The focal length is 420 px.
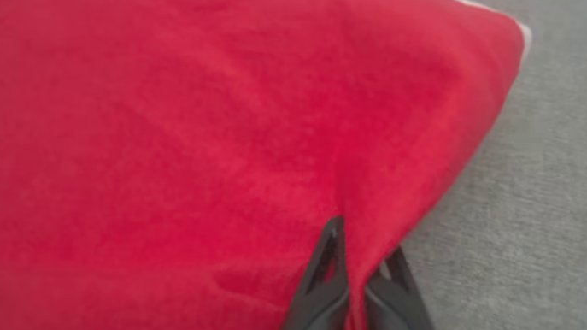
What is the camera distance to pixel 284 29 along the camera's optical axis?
0.137m

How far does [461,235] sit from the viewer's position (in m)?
0.131

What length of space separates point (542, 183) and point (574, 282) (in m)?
0.035

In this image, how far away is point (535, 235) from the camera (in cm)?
12.8

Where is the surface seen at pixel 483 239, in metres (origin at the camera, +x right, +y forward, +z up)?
(0.061, 0.130, -0.024)

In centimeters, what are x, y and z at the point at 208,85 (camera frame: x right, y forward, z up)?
(-2.6, 13.9, 2.5)

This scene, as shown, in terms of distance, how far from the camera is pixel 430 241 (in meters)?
0.132

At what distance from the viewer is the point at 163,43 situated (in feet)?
0.483

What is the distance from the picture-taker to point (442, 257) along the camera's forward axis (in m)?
0.129

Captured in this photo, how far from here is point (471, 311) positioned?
120mm

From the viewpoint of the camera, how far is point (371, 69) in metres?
0.120

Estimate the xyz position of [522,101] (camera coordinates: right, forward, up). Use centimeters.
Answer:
(8.9, 15.6, 2.5)

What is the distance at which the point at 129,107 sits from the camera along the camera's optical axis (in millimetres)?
139
